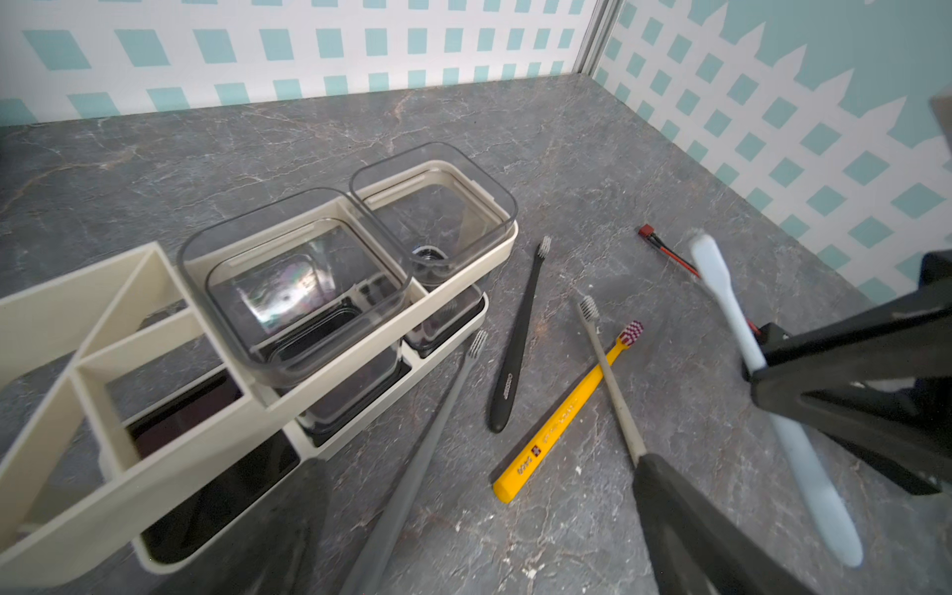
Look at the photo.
(1) Compute the distance from the fingertips to the darker grey toothbrush near (x=504, y=393). Report lengths in inches. No need to be exact. Say it as you would aloud.
Solution: six inches
